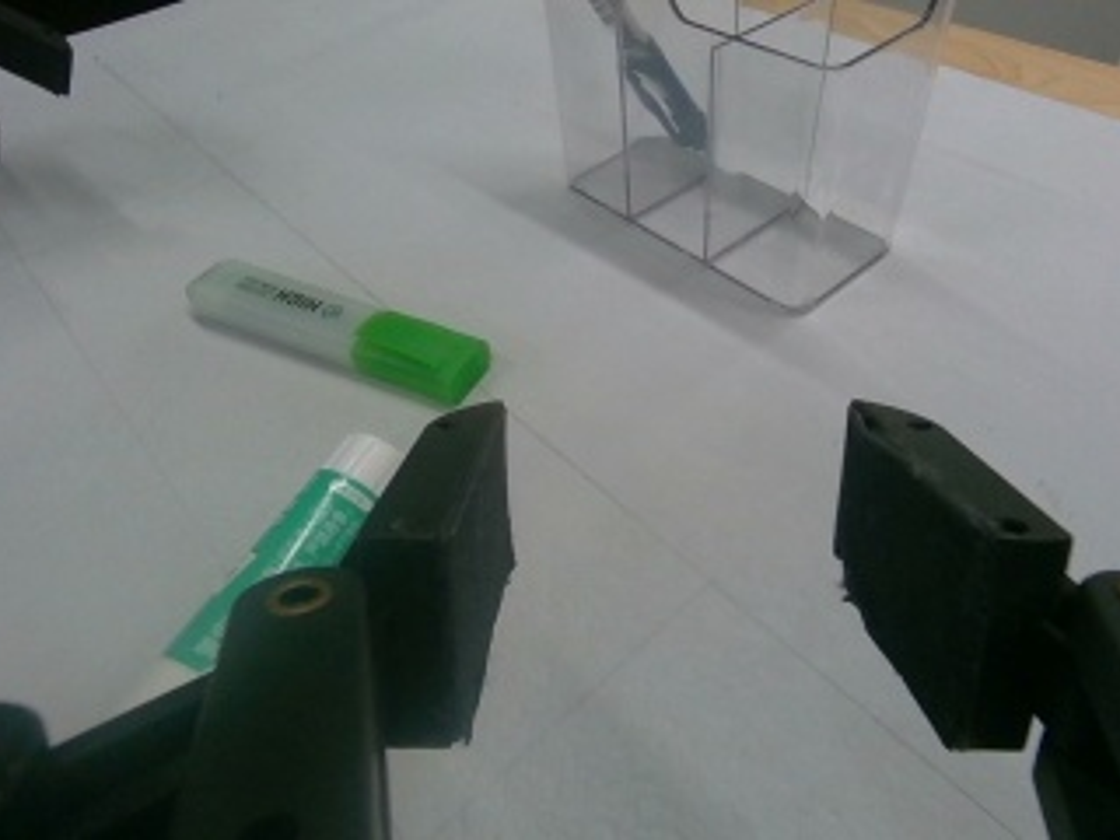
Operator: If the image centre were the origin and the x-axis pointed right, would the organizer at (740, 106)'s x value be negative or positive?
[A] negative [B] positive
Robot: B
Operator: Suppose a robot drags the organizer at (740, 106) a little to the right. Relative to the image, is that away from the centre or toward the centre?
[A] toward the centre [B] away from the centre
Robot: B
